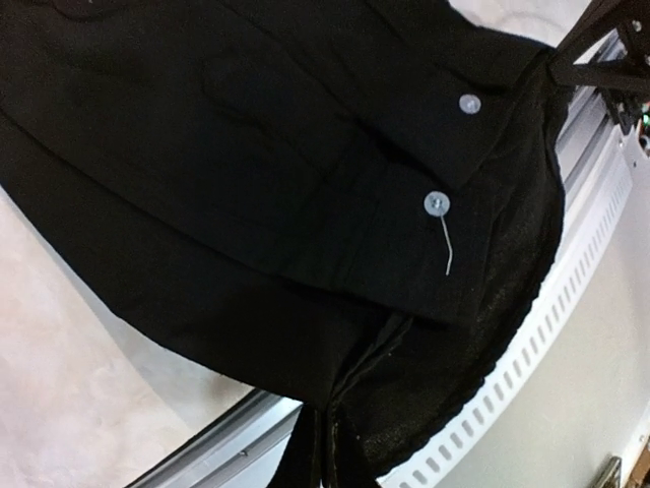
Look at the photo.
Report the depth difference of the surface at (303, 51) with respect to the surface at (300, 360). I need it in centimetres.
2.2
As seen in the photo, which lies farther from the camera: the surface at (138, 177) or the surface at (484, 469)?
surface at (484, 469)
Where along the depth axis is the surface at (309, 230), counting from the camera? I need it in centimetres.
15.0
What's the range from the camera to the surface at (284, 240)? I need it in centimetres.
14.8
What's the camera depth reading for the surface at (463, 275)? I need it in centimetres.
13.7
